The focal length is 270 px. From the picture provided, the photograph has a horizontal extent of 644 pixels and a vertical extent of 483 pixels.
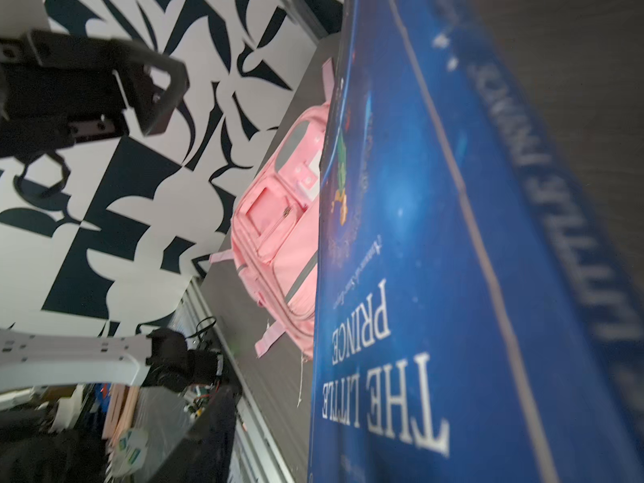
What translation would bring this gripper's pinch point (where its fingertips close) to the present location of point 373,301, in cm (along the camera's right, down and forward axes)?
(2.1, -3.4, -1.2)

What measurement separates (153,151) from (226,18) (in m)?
0.34

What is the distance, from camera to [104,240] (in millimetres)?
625

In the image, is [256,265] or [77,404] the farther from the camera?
[77,404]

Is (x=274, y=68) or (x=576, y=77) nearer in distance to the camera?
(x=576, y=77)

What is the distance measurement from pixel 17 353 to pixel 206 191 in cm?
48.0

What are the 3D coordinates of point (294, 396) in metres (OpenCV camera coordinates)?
(-0.044, 0.221, 0.409)

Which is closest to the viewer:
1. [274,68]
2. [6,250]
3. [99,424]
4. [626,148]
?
[626,148]

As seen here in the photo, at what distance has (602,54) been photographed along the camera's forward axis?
0.932ft

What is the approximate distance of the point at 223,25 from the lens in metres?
0.63

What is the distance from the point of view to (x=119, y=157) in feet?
1.94

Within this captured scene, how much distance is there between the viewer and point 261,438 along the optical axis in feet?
1.39

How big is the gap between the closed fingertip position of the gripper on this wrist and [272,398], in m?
0.40

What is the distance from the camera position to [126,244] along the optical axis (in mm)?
656

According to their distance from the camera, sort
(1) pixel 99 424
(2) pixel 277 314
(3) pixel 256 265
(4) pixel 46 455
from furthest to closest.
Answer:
(1) pixel 99 424, (4) pixel 46 455, (3) pixel 256 265, (2) pixel 277 314

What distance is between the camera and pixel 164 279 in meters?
0.74

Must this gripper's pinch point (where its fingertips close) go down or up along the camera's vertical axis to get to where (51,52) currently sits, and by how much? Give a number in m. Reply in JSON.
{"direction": "up", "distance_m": 0.171}

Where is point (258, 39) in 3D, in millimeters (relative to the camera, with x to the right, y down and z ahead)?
(-163, -478, 679)

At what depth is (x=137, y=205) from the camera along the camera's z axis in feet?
2.11

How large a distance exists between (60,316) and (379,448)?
859mm

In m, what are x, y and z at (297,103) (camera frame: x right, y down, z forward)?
(-0.067, -0.333, 0.700)

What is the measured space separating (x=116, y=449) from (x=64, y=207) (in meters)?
0.57

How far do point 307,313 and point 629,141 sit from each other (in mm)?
351

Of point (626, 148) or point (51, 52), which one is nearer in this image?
point (51, 52)

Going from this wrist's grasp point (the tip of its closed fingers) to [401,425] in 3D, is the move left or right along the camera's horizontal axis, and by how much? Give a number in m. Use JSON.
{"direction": "right", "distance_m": 0.024}

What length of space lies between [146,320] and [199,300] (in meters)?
0.19

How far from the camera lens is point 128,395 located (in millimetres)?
772
